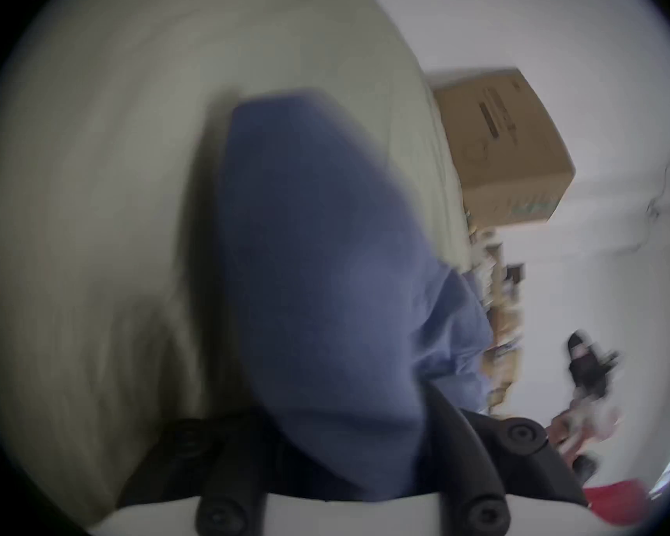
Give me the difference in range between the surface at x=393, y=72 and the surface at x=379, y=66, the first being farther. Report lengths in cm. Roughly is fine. 5 centimeters
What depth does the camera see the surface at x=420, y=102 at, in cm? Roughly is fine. 35 centimeters
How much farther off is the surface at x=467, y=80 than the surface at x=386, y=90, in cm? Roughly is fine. 49 centimeters
